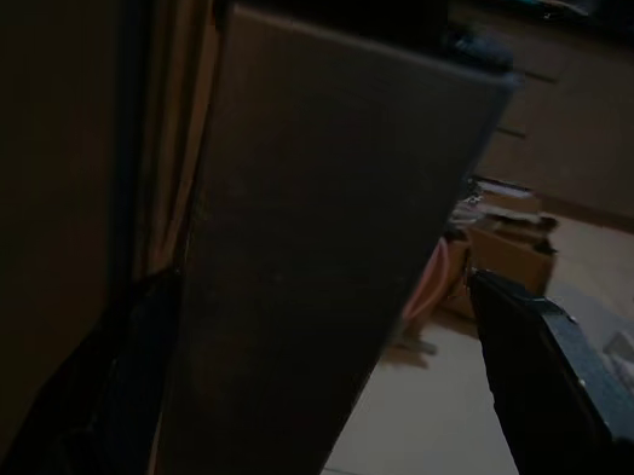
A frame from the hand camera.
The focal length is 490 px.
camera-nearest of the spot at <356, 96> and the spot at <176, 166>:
The spot at <356, 96>.
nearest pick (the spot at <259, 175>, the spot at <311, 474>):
The spot at <259, 175>.
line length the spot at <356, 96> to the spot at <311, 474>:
9.8 centimetres.
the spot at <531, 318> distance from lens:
8.2 centimetres.
